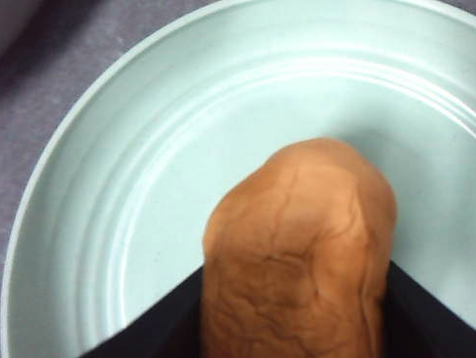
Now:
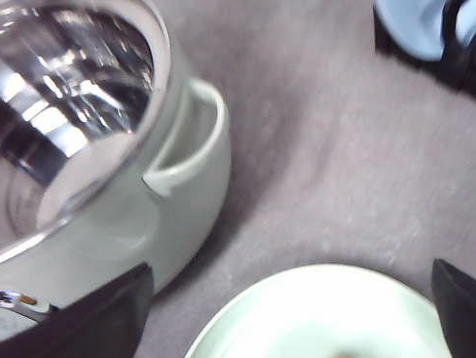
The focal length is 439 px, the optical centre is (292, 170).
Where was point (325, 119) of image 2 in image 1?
out of view
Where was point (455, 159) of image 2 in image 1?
out of view
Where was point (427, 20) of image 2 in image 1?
out of view
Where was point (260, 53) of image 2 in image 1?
out of view
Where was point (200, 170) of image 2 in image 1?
out of view
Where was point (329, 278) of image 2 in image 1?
[298, 15]
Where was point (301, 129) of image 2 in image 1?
out of view
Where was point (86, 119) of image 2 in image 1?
out of view
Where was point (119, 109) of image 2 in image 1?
out of view
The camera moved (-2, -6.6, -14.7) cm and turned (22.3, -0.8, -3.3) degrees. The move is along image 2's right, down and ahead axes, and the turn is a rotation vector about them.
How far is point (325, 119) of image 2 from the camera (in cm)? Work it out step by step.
In image 1: out of view, so can't triangulate
Depth ≈ 40.0 cm
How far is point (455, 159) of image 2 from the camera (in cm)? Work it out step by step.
In image 1: out of view, so can't triangulate
Depth ≈ 35.4 cm
